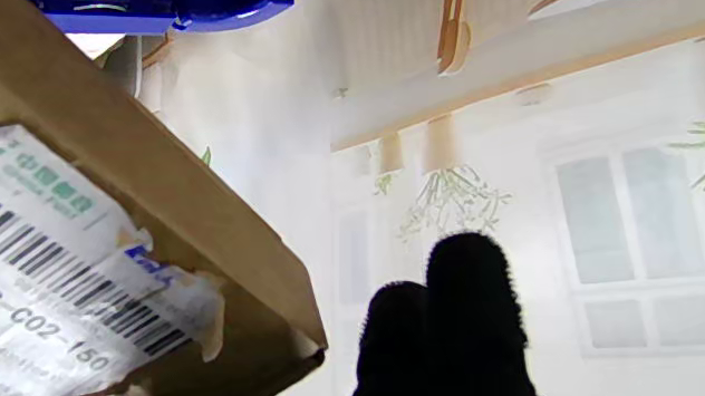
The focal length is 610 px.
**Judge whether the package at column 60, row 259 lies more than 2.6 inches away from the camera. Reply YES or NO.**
YES.

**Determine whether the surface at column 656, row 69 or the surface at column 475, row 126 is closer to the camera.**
The surface at column 656, row 69.

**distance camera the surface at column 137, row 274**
4.2 inches.

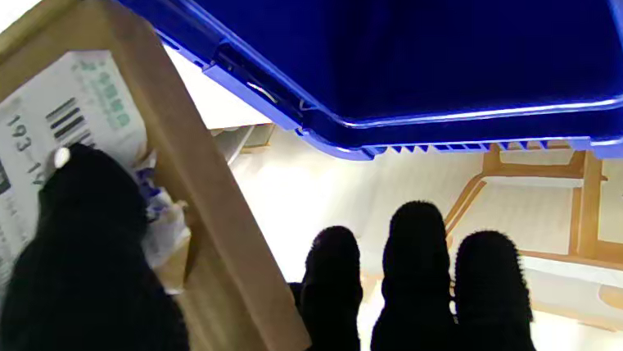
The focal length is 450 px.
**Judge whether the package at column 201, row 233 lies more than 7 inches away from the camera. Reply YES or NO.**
NO.

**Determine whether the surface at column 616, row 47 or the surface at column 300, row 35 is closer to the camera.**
The surface at column 616, row 47.

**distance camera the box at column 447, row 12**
10.9 inches.

